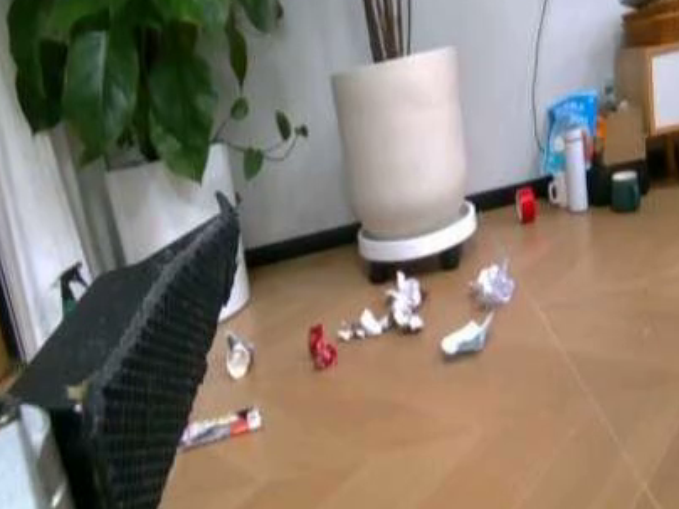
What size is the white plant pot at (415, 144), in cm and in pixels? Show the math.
Real size ≈ 35.8 cm
Endpoints: (345, 156), (463, 136)
Apparent size = √((463 − 345)² + (156 − 136)²) = 120 px
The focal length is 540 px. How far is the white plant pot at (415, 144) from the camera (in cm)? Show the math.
Distance = focal length × real size ÷ apparent size = 540 × 35.8 ÷ 120 = 161.1 cm
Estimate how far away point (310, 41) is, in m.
2.017
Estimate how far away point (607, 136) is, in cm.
184.4
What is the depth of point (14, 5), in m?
1.420
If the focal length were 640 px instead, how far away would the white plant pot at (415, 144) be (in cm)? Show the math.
Distance = focal length × real size ÷ apparent size = 640 × 35.8 ÷ 120 = 190.9 cm
